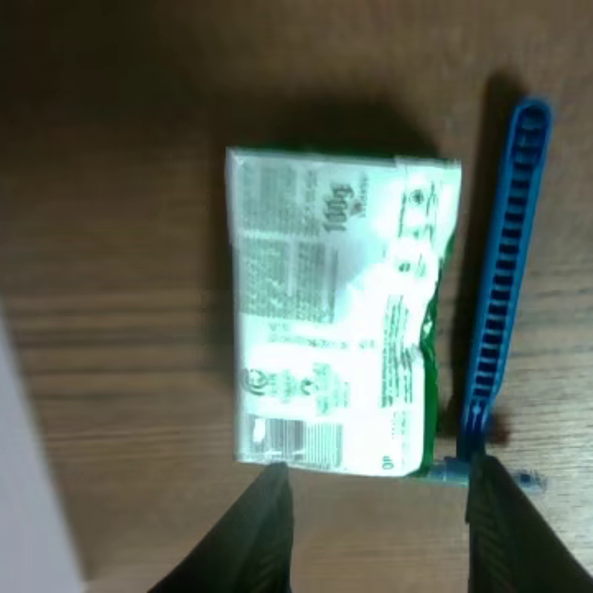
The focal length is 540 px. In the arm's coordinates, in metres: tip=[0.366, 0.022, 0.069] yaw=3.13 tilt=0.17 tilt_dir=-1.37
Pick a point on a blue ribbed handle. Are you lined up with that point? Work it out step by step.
Blue ribbed handle: pixel (531, 124)
Going straight down, the gripper lands at: (365, 385)
Gap right in the picture ≈ 0.042 m
Gap up in the picture ≈ 0.065 m
Picture right, in the arm's axes = (cos(yaw), sin(yaw)) = (cos(3.13), sin(3.13)) = (-1.000, 0.012)
Picture up, in the arm's axes = (-sin(yaw), cos(yaw)) = (-0.012, -1.000)
Move = gap right × picture right + gap up × picture up = 0.042 × (-1.000, 0.012) + 0.065 × (-0.012, -1.000) = (-0.043, -0.064) m
New position = tip + move = (0.366, 0.022) + (-0.043, -0.064) = (0.323, -0.042) m
Distance to move = √((-0.043)² + (-0.064)²) = 0.077 m
Lined up (within 0.02 m)? 0.077 ≥ 0.02, so no
